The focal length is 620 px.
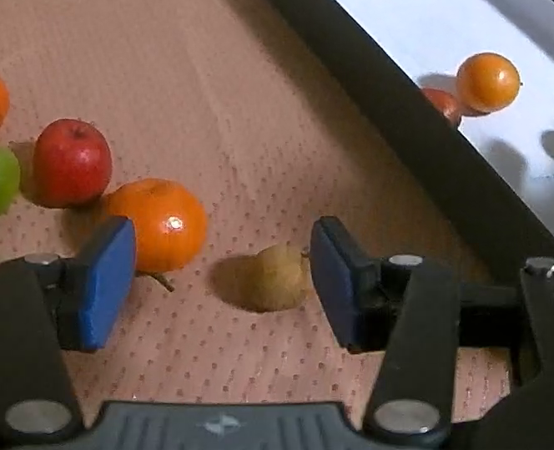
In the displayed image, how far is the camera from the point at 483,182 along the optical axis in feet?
0.804

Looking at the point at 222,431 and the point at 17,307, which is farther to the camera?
the point at 17,307

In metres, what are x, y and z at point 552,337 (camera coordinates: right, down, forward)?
(0.038, 0.017, 0.080)

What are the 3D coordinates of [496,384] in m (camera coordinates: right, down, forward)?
(0.084, 0.065, 0.227)

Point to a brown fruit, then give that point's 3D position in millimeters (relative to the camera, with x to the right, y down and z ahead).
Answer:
[271, 277], at (-2, 19, 223)

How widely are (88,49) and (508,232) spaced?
23.1 cm

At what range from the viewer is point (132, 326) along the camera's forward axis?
22.4 cm

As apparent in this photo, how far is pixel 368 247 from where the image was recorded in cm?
26.2

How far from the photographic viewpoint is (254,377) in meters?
0.219

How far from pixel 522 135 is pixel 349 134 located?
0.323 feet

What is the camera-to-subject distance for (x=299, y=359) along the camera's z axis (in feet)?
0.741

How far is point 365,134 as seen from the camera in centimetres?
30.3

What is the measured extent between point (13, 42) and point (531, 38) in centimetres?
32.4

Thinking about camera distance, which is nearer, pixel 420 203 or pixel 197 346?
pixel 197 346

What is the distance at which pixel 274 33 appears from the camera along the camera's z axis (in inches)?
13.54

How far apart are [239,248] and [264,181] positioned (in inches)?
1.53

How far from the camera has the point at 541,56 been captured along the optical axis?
0.368 m

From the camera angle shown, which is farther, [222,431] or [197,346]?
[197,346]
